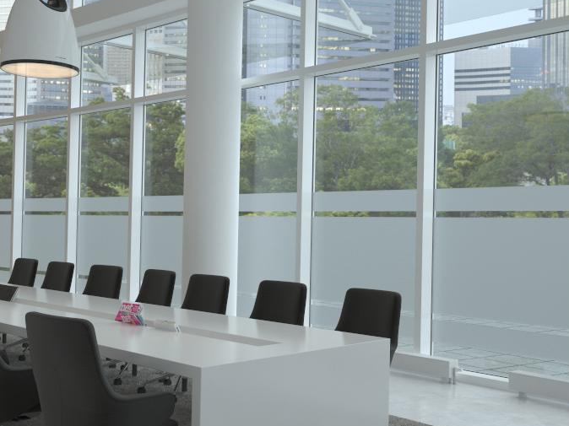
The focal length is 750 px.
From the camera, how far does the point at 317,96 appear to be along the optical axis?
8.58 metres

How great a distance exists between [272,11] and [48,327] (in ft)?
21.7

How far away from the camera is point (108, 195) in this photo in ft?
36.7

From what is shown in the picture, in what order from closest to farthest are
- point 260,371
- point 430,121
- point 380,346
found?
point 260,371 → point 380,346 → point 430,121

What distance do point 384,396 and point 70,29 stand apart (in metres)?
5.65

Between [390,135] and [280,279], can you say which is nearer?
[390,135]

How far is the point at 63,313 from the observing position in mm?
5215

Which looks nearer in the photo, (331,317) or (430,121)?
(430,121)

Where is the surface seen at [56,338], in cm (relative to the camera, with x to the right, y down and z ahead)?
(-100, 55, 320)

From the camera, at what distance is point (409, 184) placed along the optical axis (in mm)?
7686

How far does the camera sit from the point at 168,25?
34.1 ft

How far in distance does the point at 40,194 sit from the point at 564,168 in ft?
28.5

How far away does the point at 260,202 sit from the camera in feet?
29.9

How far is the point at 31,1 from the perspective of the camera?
7.94 meters

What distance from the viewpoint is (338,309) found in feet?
27.1

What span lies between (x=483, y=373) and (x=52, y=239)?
765 cm

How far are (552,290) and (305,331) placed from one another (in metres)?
2.92

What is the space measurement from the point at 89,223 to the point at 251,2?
4.41m

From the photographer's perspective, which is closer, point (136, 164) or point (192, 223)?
point (192, 223)

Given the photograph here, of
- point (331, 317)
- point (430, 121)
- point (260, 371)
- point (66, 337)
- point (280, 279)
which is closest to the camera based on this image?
point (66, 337)

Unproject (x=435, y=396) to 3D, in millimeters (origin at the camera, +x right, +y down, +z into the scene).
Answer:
(1258, 1537, 6374)

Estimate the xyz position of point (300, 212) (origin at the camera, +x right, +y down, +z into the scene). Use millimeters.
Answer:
(181, -9, 8467)

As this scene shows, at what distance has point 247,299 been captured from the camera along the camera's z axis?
922cm
